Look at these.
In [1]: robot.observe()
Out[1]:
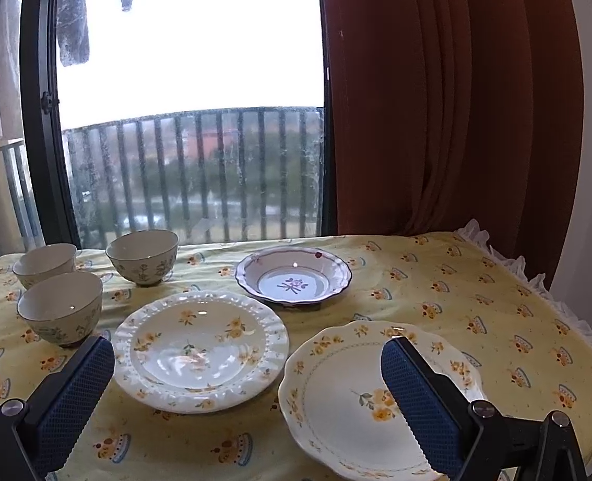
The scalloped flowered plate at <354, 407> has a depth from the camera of 28.9 cm.
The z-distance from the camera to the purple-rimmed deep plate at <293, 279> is 51.4 cm.
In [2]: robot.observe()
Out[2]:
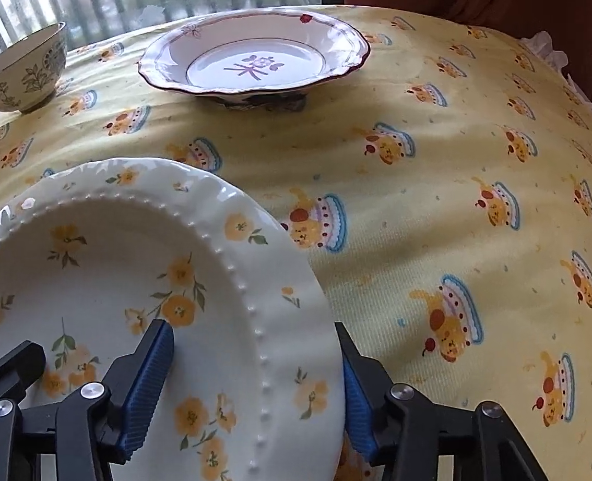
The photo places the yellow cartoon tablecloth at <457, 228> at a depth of 15.1 cm.
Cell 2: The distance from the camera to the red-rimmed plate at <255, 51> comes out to 24.6 cm.
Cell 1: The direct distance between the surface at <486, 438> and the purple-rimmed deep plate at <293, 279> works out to 46.0 cm.
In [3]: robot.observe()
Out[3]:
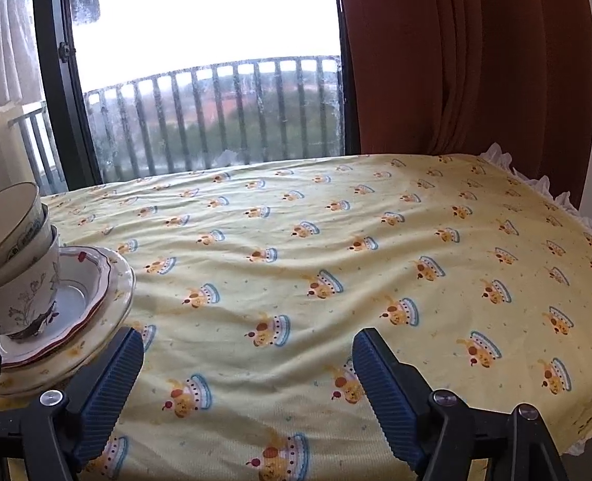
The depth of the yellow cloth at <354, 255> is 34.2 cm.
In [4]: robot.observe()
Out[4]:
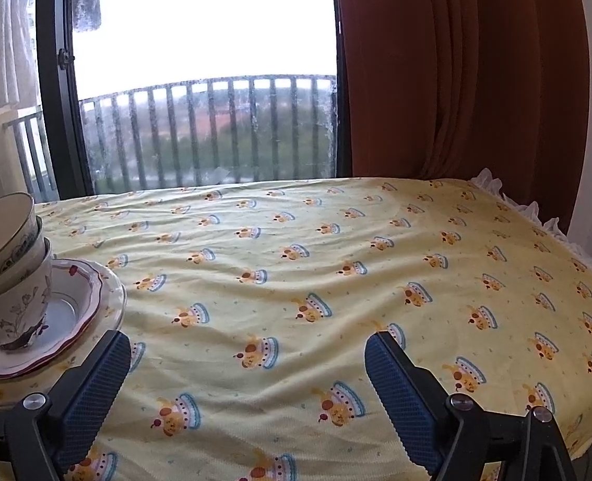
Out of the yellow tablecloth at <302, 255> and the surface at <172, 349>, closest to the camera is the surface at <172, 349>.
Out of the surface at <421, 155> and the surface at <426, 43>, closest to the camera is the surface at <426, 43>.
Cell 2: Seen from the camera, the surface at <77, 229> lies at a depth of 11.6 cm.
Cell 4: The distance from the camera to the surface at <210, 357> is 24.5 cm.
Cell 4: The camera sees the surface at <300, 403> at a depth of 21.0 cm.
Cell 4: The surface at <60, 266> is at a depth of 26.7 cm.
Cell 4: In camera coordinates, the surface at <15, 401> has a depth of 13.1 cm.
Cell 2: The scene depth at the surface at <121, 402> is 6.4 cm.
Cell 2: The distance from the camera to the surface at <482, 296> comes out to 13.2 cm.
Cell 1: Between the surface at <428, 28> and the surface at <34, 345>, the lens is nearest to the surface at <34, 345>.
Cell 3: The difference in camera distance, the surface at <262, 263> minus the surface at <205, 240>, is -5.0 cm.
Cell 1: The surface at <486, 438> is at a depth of 5.7 cm.
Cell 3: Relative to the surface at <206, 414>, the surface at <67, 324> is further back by 3.3 cm.
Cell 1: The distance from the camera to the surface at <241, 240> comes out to 84.7 cm.
